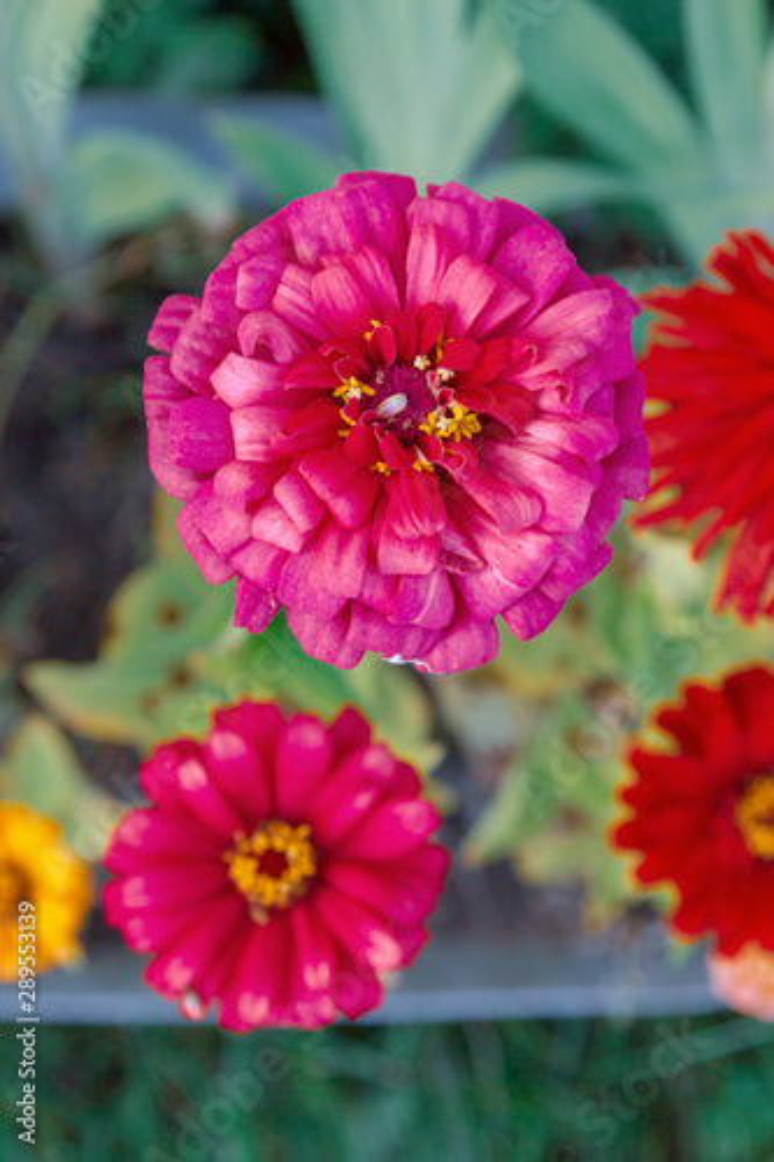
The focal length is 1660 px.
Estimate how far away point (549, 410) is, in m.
0.28
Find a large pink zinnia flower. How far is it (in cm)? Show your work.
Location: (398, 421)
Opposite edges: (147, 366), (645, 472)
Apparent size = √((645 - 147)² + (472 - 366)²) = 509 px
Real size ≈ 8.5 cm
Depth = focal length × real size / apparent size = 1660 × 8.5 / 509 = 27.7 cm
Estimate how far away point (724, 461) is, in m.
0.32
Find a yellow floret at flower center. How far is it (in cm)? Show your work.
Location: (273, 865)
Opposite edges: (252, 914), (303, 823)
Apparent size = √((303 - 252)² + (914 - 823)²) = 104 px
Real size ≈ 2.2 cm
Depth = focal length × real size / apparent size = 1660 × 2.2 / 104 = 35.1 cm
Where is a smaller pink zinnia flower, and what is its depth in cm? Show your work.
Location: (275, 868)
Opposite edges: (124, 937), (428, 802)
Apparent size = √((428 - 124)² + (937 - 802)²) = 333 px
Real size ≈ 6.7 cm
Depth = focal length × real size / apparent size = 1660 × 6.7 / 333 = 33.4 cm
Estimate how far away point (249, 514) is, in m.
0.28
